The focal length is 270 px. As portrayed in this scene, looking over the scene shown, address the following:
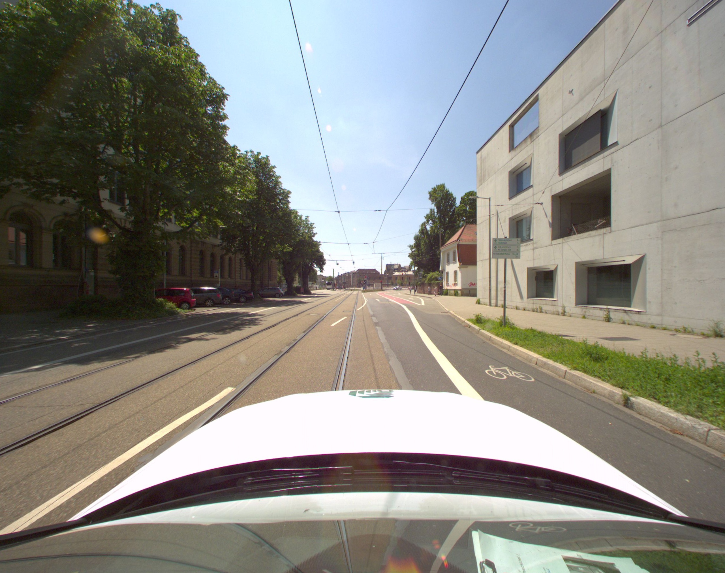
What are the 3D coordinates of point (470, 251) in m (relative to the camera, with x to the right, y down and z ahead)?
(15.57, -4.99, 39.29)

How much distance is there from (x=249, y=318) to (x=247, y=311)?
4.23 metres

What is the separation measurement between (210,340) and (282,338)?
1.88m

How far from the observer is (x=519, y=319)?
12586 mm

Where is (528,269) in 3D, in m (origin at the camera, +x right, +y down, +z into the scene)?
(10.46, -1.04, 17.09)

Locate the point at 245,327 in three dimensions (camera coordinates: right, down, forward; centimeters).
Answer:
(-421, 145, 1000)

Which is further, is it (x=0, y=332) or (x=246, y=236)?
(x=246, y=236)

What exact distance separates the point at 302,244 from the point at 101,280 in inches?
1104

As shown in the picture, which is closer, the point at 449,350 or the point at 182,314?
the point at 449,350

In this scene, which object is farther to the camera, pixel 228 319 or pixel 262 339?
pixel 228 319

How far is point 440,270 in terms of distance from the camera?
49982mm

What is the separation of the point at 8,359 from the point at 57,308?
13684 mm

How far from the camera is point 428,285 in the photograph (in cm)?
5461

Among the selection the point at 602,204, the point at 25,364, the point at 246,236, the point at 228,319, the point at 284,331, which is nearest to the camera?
the point at 25,364

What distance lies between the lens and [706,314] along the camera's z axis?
26.6 ft

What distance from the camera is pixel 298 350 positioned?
636 centimetres

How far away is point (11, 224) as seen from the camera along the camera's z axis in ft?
48.0

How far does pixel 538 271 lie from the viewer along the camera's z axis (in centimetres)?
1685

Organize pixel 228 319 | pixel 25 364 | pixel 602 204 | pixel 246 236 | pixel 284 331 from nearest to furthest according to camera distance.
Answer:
1. pixel 25 364
2. pixel 284 331
3. pixel 228 319
4. pixel 602 204
5. pixel 246 236

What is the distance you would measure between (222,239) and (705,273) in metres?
35.4

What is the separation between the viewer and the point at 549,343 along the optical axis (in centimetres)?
719

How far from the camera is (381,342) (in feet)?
24.5

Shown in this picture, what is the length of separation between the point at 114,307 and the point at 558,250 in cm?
2289
